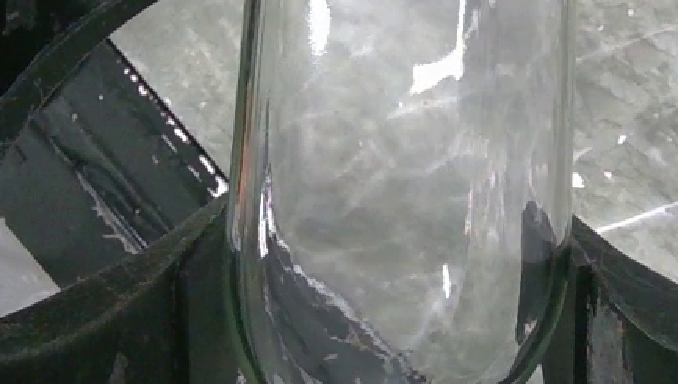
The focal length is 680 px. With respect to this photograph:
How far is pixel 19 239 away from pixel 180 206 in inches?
4.05

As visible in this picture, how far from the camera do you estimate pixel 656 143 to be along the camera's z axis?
0.974ft

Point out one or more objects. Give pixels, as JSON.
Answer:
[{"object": "clear glass wine bottle", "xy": [417, 69]}]

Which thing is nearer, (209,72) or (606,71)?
(606,71)

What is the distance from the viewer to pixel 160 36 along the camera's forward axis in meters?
0.371

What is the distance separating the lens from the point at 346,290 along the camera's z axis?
0.382 ft

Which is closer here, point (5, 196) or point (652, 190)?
point (652, 190)

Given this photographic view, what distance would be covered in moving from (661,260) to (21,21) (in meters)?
0.274

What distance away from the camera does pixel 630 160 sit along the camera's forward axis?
0.991 feet

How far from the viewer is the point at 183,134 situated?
37.4cm

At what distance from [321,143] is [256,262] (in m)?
0.024

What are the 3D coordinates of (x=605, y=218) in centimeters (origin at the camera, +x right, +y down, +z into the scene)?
(12.6, 1.3, 31.0)

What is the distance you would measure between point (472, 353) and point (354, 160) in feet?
0.123

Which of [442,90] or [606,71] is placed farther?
[606,71]

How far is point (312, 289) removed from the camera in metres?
0.118

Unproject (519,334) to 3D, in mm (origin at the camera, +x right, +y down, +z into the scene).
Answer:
(31, 24, 116)

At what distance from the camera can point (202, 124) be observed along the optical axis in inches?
14.57

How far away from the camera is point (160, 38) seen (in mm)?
371
